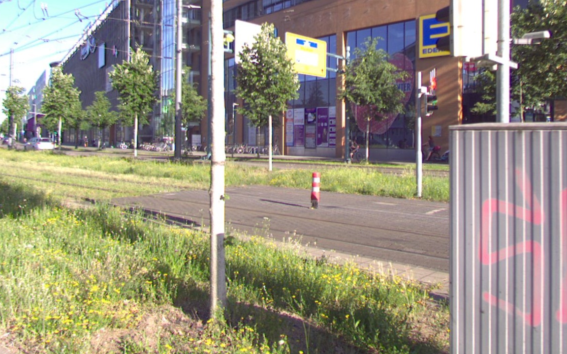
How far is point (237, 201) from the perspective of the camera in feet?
42.2

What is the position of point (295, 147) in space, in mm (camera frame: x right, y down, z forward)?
(1116, -2698, 45846)

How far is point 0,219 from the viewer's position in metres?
7.83

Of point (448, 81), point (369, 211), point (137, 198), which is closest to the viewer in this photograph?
point (369, 211)

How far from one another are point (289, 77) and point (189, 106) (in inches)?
1031

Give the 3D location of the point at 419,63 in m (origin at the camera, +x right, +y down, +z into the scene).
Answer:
(10.04, -8.10, 35.32)

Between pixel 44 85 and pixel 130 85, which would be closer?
pixel 130 85

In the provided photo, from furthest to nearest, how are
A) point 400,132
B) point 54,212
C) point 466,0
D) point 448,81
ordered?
point 400,132 → point 448,81 → point 54,212 → point 466,0

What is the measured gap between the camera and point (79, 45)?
71.8 feet

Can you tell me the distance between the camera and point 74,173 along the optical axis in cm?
2349

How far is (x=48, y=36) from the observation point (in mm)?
24770

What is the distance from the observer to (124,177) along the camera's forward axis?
799 inches

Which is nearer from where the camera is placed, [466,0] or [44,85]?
[466,0]

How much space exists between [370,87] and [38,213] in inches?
935

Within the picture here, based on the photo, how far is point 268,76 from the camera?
20155 millimetres

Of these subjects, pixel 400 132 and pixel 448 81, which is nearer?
pixel 448 81

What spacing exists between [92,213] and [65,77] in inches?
1154

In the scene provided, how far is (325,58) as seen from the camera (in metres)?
29.8

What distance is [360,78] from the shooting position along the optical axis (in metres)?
28.7

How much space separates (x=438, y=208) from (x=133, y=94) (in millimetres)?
20692

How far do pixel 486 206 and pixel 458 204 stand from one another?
65 cm

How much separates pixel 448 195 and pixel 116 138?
2848 inches

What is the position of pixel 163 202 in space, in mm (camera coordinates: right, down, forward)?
(-3018, 621, 12581)
